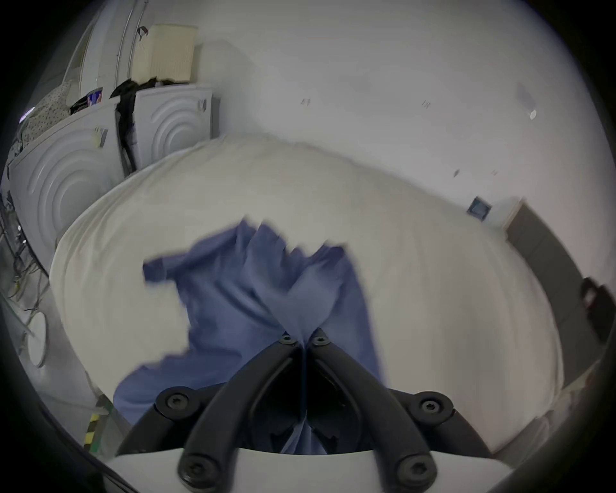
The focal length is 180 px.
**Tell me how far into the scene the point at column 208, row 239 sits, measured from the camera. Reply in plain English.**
From where the picture was taken, the point at column 208, row 239 is about 28.7 cm away.

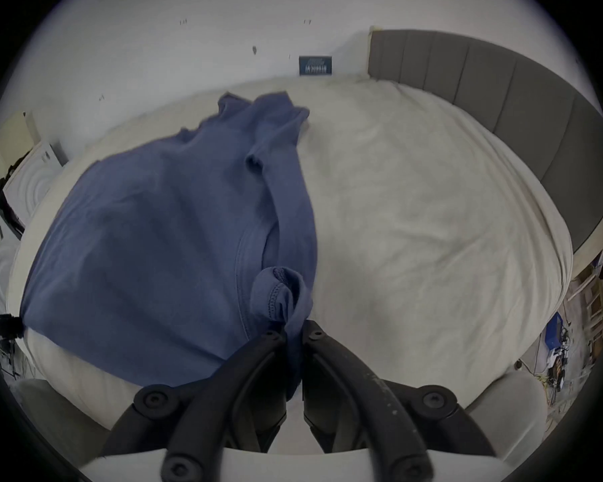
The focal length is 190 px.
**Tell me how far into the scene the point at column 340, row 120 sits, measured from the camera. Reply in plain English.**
From where the picture was taken, the point at column 340, row 120 is about 26.8 cm away.

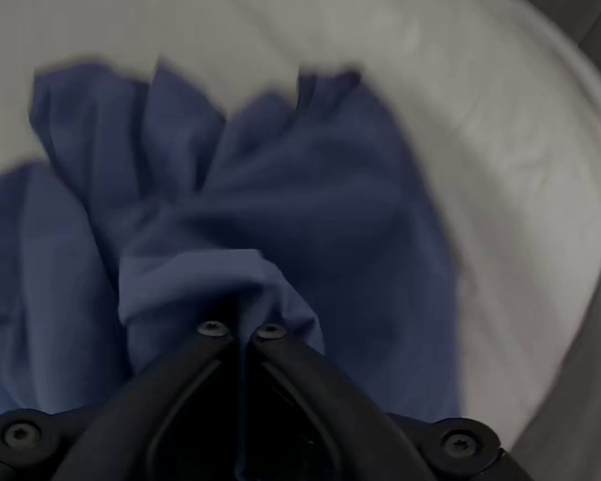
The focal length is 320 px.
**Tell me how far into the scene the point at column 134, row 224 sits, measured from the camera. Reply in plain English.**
From where the picture was taken, the point at column 134, row 224 is about 13.6 cm away.

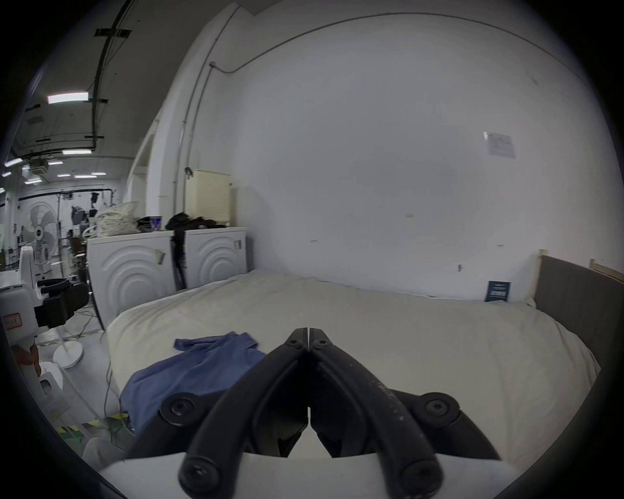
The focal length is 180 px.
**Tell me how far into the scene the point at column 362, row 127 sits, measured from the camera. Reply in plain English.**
From where the picture was taken, the point at column 362, row 127 is about 105.0 cm away.

